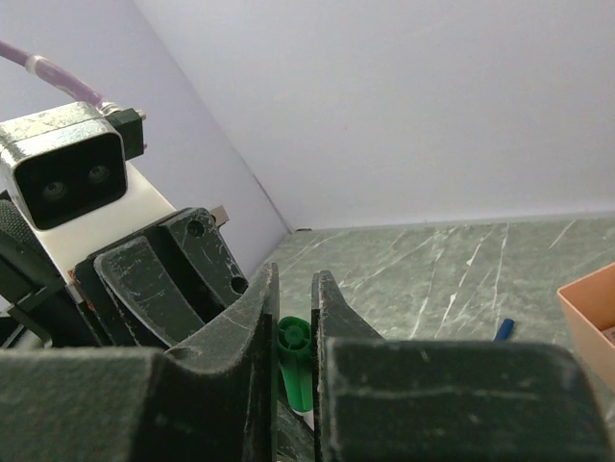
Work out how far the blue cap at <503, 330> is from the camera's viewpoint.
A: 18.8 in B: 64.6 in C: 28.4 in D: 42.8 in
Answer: A
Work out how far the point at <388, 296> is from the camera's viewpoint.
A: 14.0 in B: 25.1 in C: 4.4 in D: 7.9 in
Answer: B
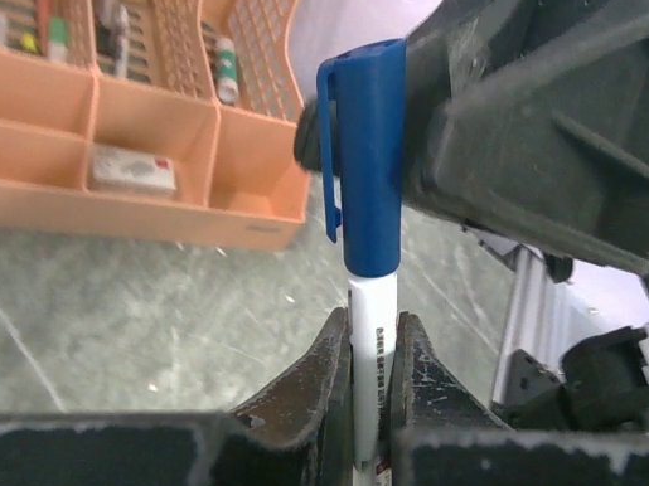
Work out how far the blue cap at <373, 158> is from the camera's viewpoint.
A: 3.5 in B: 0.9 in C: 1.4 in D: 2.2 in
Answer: A
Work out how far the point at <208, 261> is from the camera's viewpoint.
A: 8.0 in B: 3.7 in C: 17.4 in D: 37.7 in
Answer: C
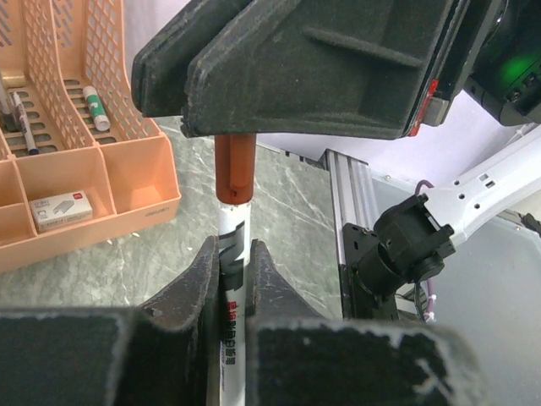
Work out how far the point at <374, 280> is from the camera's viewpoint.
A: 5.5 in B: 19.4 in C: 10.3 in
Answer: B
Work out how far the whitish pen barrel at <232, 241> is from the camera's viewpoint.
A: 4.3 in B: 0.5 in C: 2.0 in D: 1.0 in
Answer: A
